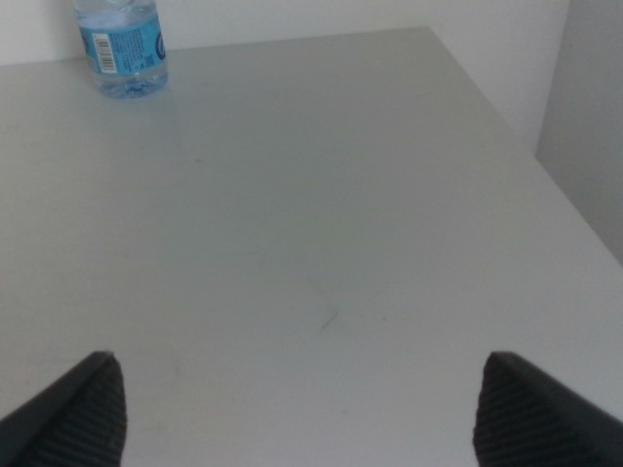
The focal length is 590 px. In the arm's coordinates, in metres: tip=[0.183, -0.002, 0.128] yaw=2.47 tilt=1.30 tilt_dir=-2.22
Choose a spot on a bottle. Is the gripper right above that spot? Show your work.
Bottle: pixel (117, 21)
Going straight down, the gripper lands: below the picture
Error right in the picture ≈ -0.140 m
Error up in the picture ≈ 0.414 m
Picture right, in the arm's axes = (cos(yaw), sin(yaw)) = (cos(2.47), sin(2.47)) = (-0.783, 0.622)
Picture up, in the arm's axes = (-sin(yaw), cos(yaw)) = (-0.622, -0.783)
Move = error right · picture right + error up · picture up = -0.140 · (-0.783, 0.622) + 0.414 · (-0.622, -0.783) = (-0.148, -0.411) m
Target = tip + move = (0.183, -0.002) + (-0.148, -0.411) = (0.035, -0.413) m
Distance to move = √((-0.148)² + (-0.411)²) = 0.437 m
Lined up (within 0.02 m)? 0.437 ≥ 0.02, so no
